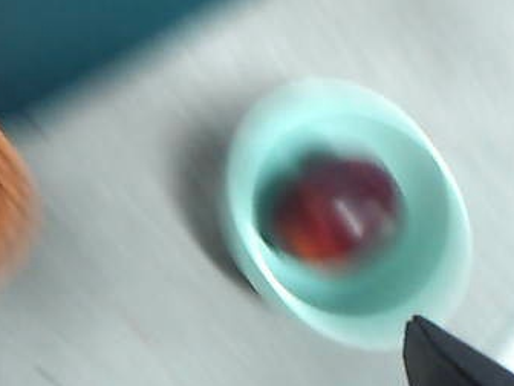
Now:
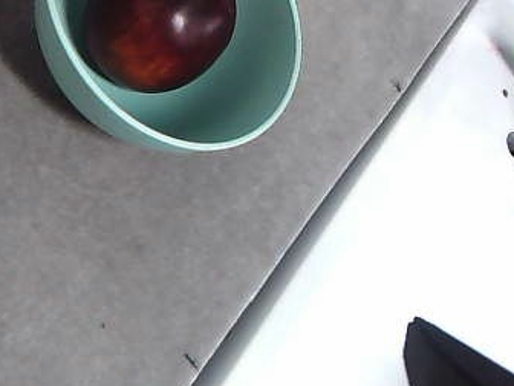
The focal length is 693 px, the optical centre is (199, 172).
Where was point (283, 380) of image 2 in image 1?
out of view
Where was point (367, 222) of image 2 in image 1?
out of view
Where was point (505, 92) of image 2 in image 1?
out of view
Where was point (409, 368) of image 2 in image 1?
on the gripper
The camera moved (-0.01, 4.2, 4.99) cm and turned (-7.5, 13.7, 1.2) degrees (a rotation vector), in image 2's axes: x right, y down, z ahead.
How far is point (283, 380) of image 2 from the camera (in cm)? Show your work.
In image 1: out of view, so can't triangulate
Depth ~ 33.7 cm
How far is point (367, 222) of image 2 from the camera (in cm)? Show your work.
In image 1: out of view, so can't triangulate
Depth ~ 38.9 cm
